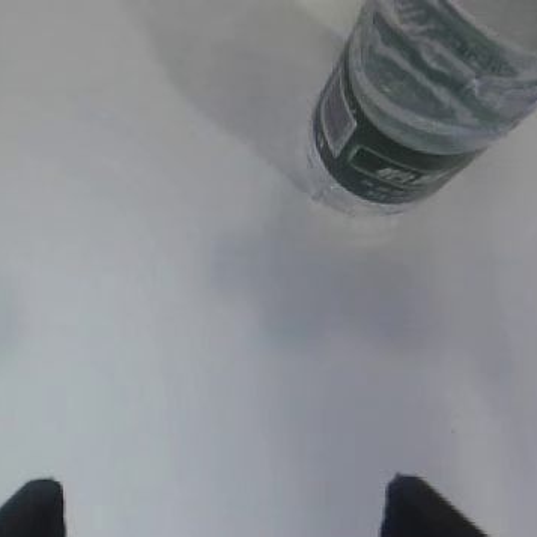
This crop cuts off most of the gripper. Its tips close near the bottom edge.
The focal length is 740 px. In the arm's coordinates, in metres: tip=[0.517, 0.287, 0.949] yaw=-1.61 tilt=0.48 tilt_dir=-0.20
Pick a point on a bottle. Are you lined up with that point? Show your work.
Bottle: pixel (436, 78)
Going straight down, the gripper lands at: (183, 467)
Gap right in the picture: about 0.060 m
Gap up in the picture: about 0.105 m
Picture right, in the arm's axes = (cos(yaw), sin(yaw)) = (cos(-1.61), sin(-1.61)) = (-0.039, -0.999)
Picture up, in the arm's axes = (-sin(yaw), cos(yaw)) = (0.999, -0.039)
Move = gap right * picture right + gap up * picture up = 0.060 * (-0.039, -0.999) + 0.105 * (0.999, -0.039) = (0.103, -0.064) m
Goal = tip + move = (0.517, 0.287) + (0.103, -0.064) = (0.620, 0.223) m
Distance to move = sqrt(0.103^2 + (-0.064)^2) = 0.121 m
Lined up (within 0.02 m)? 0.121 >= 0.02, so no
